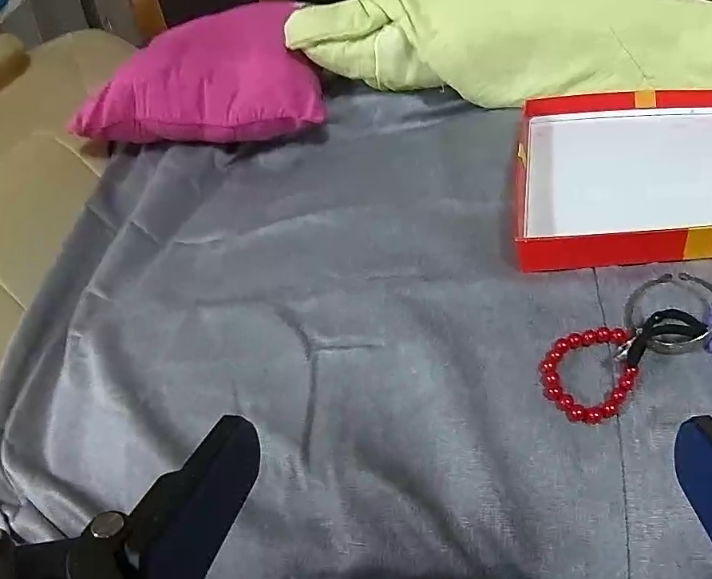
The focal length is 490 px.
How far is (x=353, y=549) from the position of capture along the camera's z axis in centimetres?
25.0

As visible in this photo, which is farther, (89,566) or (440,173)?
(440,173)

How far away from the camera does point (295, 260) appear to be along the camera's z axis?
456mm

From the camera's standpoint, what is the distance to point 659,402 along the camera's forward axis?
0.228m

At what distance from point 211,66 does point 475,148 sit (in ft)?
1.342

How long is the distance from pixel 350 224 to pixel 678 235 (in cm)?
29.2

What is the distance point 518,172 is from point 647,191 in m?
0.116

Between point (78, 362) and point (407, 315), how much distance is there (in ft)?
1.182

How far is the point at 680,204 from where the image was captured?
0.326m

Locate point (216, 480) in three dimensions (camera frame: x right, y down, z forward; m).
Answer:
(-0.030, 0.038, 0.093)

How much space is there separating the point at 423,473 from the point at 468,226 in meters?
0.223

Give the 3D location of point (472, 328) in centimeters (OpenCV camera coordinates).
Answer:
(7.6, 2.6, 31.8)

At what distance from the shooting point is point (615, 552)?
19.2 cm

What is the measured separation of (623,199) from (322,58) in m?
0.462

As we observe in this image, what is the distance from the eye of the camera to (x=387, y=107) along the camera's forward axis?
661 millimetres

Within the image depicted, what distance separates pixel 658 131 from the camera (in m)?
0.419

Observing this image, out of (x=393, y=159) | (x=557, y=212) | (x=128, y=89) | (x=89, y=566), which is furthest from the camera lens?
(x=128, y=89)

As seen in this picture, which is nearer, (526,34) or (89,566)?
(89,566)

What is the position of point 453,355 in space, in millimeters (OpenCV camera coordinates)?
(62, 43, 307)

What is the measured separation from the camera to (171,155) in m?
0.685

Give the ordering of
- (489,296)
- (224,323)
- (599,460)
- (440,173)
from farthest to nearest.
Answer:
1. (440,173)
2. (224,323)
3. (489,296)
4. (599,460)

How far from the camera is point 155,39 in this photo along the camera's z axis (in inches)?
28.47

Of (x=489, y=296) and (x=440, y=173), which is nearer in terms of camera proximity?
(x=489, y=296)
